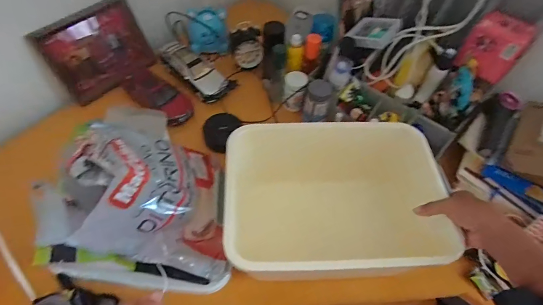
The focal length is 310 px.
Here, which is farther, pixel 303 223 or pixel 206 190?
pixel 303 223

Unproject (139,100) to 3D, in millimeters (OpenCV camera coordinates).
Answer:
(-339, -135, 804)

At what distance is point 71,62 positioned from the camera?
687 mm

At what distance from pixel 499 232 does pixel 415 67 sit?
0.377 metres

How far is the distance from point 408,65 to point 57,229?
25.80 inches

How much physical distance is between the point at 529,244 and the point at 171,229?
1.529 ft

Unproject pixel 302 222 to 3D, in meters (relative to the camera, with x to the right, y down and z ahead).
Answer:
(0.061, 0.140, 0.627)

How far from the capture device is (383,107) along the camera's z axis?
696 millimetres

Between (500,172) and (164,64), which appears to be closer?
(500,172)

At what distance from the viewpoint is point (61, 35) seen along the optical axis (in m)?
0.661

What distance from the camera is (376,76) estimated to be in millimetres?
688

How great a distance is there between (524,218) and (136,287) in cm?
70.4

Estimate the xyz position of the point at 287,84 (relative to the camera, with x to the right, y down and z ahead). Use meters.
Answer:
(0.037, -0.154, 0.707)

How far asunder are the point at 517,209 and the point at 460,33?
0.364m

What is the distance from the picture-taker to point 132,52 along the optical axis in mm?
762

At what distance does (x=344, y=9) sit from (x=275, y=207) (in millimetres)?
439

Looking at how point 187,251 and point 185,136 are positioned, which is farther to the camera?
point 185,136

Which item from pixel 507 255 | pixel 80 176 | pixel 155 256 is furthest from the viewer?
pixel 155 256

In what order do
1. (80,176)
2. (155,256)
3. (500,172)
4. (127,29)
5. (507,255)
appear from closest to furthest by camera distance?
(507,255) → (80,176) → (155,256) → (500,172) → (127,29)

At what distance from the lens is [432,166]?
1.577ft

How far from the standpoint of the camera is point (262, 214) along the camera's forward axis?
0.621 m

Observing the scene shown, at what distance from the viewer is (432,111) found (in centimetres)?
63.4

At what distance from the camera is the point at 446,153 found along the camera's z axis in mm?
643
